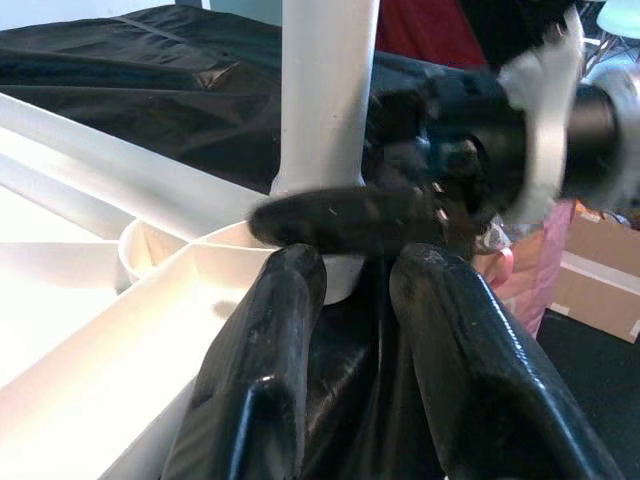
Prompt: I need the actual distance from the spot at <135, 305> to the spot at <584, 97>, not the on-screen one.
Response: Somewhere around 18.0 centimetres.

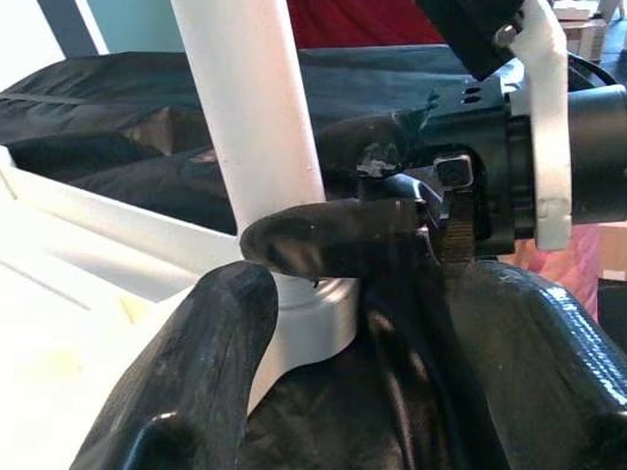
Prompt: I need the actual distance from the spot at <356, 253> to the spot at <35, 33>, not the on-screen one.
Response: Somewhere around 72.4 centimetres.

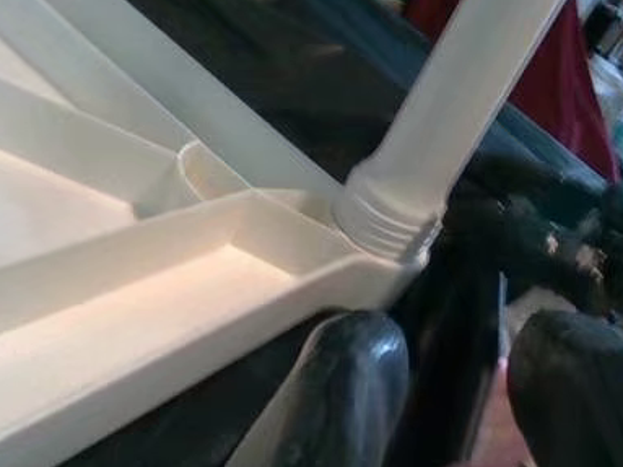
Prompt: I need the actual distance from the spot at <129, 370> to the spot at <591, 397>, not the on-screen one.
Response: Somewhere around 16.7 centimetres.

